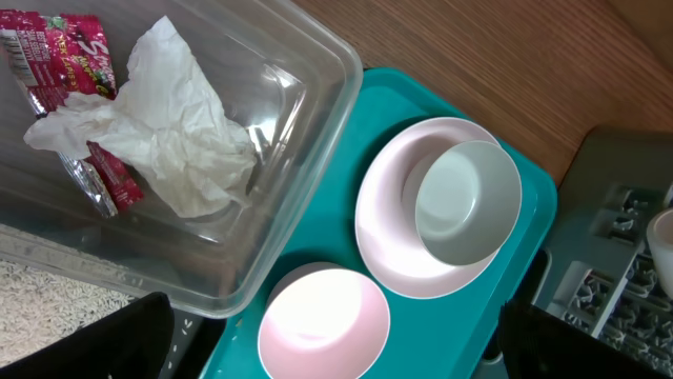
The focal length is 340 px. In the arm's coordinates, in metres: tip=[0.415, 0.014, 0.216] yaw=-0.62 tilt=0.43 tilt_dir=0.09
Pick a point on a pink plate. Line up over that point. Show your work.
Pink plate: at (403, 266)
Going straight down, the gripper lands at: (253, 185)
Offset right in the picture ≈ 0.150 m
Offset up in the picture ≈ -0.092 m
Picture right, in the arm's axes = (cos(yaw), sin(yaw)) = (cos(-0.62), sin(-0.62)) = (0.814, -0.581)
Picture up, in the arm's axes = (-sin(yaw), cos(yaw)) = (0.581, 0.814)
Move = offset right × picture right + offset up × picture up = 0.150 × (0.814, -0.581) + (-0.092) × (0.581, 0.814) = (0.069, -0.162) m
New position = tip + move = (0.415, 0.014) + (0.069, -0.162) = (0.484, -0.148) m
Length of the move = √(0.069² + (-0.162)²) = 0.176 m
Lined up before moving (within 0.02 m)? 0.176 ≥ 0.02, so no
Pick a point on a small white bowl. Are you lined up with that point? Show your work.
Small white bowl: at (326, 321)
Going straight down, the gripper lands at: (253, 185)
Offset right in the picture ≈ 0.066 m
Offset up in the picture ≈ -0.139 m
Picture right, in the arm's axes = (cos(yaw), sin(yaw)) = (cos(-0.62), sin(-0.62)) = (0.814, -0.581)
Picture up, in the arm's axes = (-sin(yaw), cos(yaw)) = (0.581, 0.814)
Move = offset right × picture right + offset up × picture up = 0.066 × (0.814, -0.581) + (-0.139) × (0.581, 0.814) = (-0.027, -0.151) m
New position = tip + move = (0.415, 0.014) + (-0.027, -0.151) = (0.388, -0.137) m
Length of the move = √((-0.027)² + (-0.151)²) = 0.153 m
Lined up (within 0.02 m)? 0.153 ≥ 0.02, so no
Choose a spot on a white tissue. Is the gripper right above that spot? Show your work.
White tissue: at (164, 127)
Going straight down, the gripper lands at: (253, 185)
Offset right in the picture ≈ -0.063 m
Offset up in the picture ≈ 0.048 m
Picture right, in the arm's axes = (cos(yaw), sin(yaw)) = (cos(-0.62), sin(-0.62)) = (0.814, -0.581)
Picture up, in the arm's axes = (-sin(yaw), cos(yaw)) = (0.581, 0.814)
Move = offset right × picture right + offset up × picture up = -0.063 × (0.814, -0.581) + 0.048 × (0.581, 0.814) = (-0.023, 0.076) m
New position = tip + move = (0.415, 0.014) + (-0.023, 0.076) = (0.392, 0.090) m
Length of the move = √((-0.023)² + 0.076²) = 0.079 m
Lined up (within 0.02 m)? 0.079 ≥ 0.02, so no
